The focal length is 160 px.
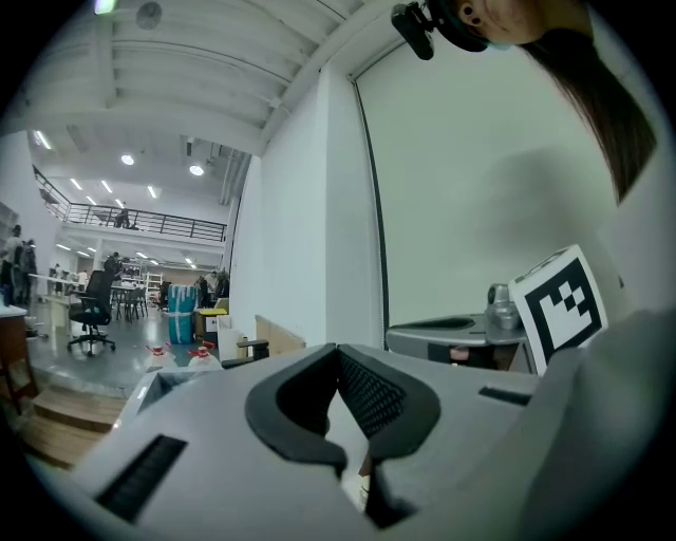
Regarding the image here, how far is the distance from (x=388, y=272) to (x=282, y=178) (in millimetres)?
828

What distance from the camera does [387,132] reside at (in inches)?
21.45

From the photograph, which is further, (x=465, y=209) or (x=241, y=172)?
(x=241, y=172)

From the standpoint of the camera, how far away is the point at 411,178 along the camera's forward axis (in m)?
0.47

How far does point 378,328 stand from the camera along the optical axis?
1.630 feet

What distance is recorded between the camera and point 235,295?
1.70 metres

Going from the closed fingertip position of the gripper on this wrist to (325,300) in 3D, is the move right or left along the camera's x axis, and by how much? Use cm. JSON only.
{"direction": "left", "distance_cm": 3.4}

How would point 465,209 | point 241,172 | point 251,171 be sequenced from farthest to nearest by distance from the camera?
1. point 241,172
2. point 251,171
3. point 465,209

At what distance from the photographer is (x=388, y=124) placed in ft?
1.78

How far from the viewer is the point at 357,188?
20.52 inches

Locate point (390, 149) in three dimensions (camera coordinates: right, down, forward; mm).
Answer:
(214, -470, 531)

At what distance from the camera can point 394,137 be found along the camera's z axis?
1.700ft

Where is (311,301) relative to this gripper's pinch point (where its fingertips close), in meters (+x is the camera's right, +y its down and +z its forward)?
(-0.076, 0.039, 0.307)

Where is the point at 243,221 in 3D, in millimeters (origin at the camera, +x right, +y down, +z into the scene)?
(-1169, -578, 1793)

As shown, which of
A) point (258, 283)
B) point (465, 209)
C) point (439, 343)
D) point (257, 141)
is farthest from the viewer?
point (257, 141)

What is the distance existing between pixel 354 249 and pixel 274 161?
1.20 m

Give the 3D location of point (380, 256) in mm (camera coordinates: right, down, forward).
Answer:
(151, -38, 531)

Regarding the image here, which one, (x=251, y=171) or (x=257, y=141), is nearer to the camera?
(x=257, y=141)

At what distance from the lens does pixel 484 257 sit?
30.4 centimetres

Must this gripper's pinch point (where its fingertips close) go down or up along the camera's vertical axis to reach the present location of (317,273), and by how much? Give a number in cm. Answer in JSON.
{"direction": "up", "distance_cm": 3.8}

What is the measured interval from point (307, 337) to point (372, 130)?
2.938 feet

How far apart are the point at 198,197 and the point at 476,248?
757.9cm

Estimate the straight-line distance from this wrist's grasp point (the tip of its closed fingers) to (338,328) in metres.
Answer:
0.30

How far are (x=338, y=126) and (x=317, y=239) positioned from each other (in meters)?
0.50

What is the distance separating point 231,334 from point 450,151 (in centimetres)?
183.9

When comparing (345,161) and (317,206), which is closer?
(317,206)

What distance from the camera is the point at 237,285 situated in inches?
63.98
